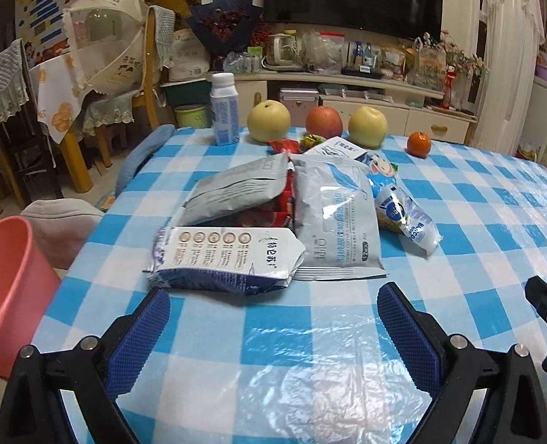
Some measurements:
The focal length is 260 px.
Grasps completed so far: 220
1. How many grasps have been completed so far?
220 grasps
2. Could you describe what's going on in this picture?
A gripper reaches over a table with a blue and white checked covering, where a pile of packaged goods sits in the middle. Some fruit and a white bottle stand behind the pile. In the background there are chairs and a long cabinet crowded with household items.
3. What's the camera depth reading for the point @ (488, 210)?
319 millimetres
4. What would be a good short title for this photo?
Packets and fruit on a checked table
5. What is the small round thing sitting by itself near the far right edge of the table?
It is a small orange fruit that looks like a mandarin or a persimmon.
